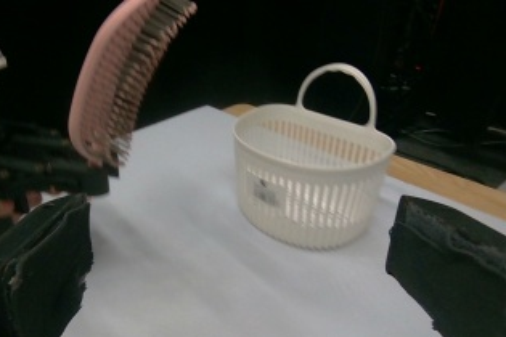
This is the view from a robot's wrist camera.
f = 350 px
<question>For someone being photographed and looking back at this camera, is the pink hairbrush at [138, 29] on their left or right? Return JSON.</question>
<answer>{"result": "right"}</answer>
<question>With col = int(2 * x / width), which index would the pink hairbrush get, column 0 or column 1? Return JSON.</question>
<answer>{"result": "column 0"}</answer>
